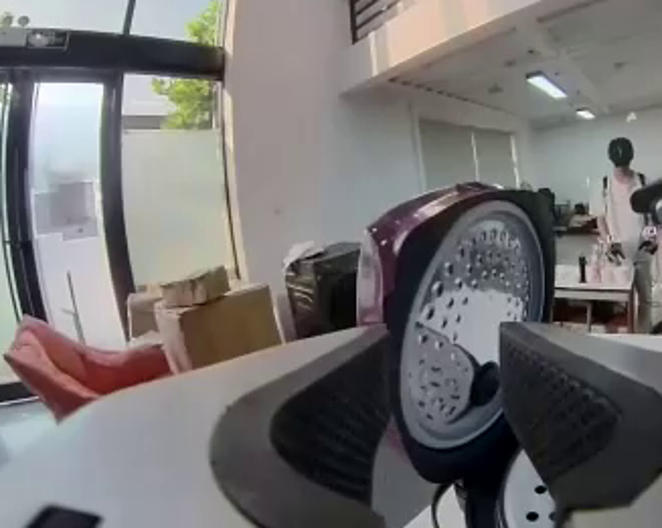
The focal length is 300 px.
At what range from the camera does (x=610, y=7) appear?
1.14 metres

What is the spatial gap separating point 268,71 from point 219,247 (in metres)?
1.65

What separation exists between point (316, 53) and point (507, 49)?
6.621 feet

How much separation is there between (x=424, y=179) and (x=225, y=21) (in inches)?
115.91

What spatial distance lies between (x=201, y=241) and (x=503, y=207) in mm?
2877

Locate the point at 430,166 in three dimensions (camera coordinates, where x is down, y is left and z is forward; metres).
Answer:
(-1.316, -1.320, 3.915)

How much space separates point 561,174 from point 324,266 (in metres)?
5.06

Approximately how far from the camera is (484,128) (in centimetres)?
456.0

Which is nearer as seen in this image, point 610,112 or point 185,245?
point 185,245

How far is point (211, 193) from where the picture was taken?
2793 millimetres

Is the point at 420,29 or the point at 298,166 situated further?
the point at 298,166

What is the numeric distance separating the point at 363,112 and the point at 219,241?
1996 millimetres

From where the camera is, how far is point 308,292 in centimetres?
221.4

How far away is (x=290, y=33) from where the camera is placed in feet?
8.47

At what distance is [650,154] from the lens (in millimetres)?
3009

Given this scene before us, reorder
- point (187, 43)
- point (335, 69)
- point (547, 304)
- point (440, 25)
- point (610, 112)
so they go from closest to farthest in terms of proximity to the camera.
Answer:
point (547, 304) → point (440, 25) → point (187, 43) → point (335, 69) → point (610, 112)

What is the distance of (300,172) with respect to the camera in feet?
9.52

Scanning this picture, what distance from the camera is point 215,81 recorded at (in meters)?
2.62

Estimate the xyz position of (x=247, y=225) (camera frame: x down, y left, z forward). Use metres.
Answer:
(-0.307, 0.707, 2.719)

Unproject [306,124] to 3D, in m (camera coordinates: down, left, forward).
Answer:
(-1.319, 0.292, 2.847)

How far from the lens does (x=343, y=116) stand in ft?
9.96

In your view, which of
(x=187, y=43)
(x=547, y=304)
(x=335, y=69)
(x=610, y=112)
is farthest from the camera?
(x=610, y=112)

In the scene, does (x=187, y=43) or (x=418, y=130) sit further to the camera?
(x=418, y=130)
